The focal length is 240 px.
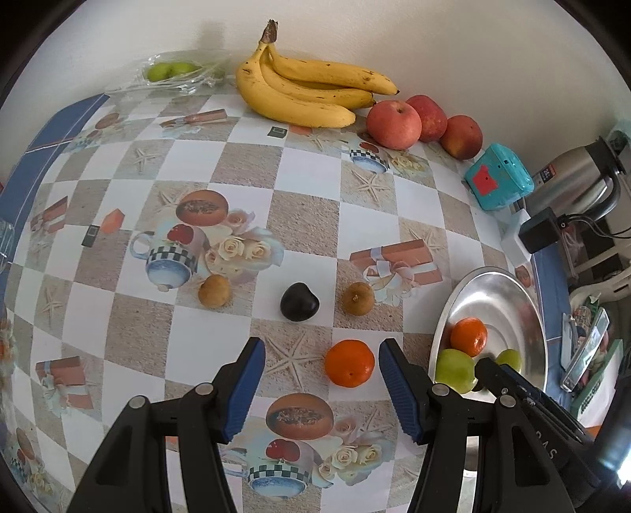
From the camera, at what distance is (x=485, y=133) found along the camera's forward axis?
0.337 metres

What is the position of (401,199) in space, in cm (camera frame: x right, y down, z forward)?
(9.3, -8.9, 25.4)

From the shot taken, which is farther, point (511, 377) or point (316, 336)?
point (316, 336)

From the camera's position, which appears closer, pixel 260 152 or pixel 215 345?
pixel 215 345

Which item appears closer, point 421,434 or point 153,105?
point 421,434

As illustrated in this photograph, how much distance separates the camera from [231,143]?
0.228m

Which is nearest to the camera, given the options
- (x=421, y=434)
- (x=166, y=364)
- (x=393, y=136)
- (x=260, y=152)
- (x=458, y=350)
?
(x=421, y=434)

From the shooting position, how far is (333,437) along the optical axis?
164 mm

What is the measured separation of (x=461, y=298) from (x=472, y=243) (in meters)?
0.095

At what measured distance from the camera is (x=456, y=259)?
247 millimetres

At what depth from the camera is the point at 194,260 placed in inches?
7.27

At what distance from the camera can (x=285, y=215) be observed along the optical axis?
21.6 cm

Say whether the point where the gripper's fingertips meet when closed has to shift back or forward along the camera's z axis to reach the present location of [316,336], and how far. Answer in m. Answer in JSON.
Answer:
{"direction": "forward", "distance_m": 0.059}

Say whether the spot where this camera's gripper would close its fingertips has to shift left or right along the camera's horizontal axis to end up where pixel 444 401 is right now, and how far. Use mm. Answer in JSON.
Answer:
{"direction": "right", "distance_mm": 43}

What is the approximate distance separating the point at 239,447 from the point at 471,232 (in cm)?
34.6

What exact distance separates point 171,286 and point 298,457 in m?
0.173

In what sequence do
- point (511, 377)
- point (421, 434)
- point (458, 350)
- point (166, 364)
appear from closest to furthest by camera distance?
point (421, 434), point (511, 377), point (166, 364), point (458, 350)

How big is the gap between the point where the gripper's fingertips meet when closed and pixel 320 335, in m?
0.061

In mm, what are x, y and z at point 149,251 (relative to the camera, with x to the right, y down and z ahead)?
(-152, -23, 177)

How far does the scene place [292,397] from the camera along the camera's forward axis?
17.0 cm

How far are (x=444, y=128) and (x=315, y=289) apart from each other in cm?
31.7

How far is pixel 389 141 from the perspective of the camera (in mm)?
261

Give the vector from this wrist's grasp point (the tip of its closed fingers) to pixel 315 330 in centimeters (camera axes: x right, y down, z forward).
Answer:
(-0.3, 0.7, 6.0)

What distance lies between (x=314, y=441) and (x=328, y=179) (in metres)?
0.245

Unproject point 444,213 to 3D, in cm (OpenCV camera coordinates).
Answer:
(15.5, -8.0, 26.5)

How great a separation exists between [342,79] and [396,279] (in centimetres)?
27.0

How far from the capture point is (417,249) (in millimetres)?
238
